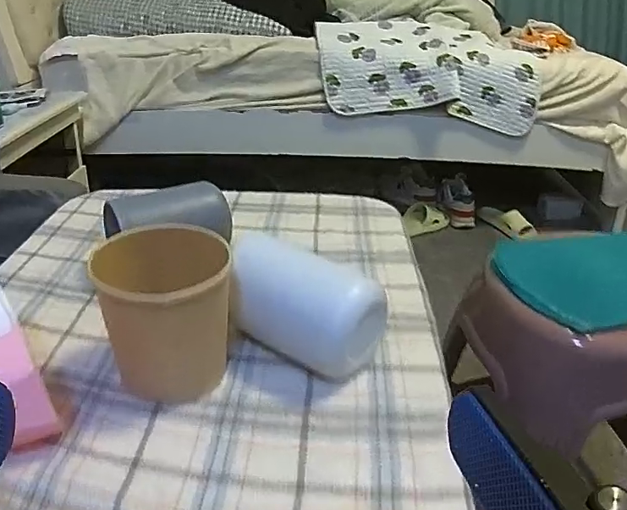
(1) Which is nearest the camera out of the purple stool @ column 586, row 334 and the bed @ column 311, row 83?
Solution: the purple stool
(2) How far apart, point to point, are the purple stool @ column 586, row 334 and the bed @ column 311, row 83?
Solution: 1.18 m
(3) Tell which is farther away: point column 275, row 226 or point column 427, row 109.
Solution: point column 427, row 109
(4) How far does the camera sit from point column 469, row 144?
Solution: 1.51 m
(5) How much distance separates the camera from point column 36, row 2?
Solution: 1.41 m
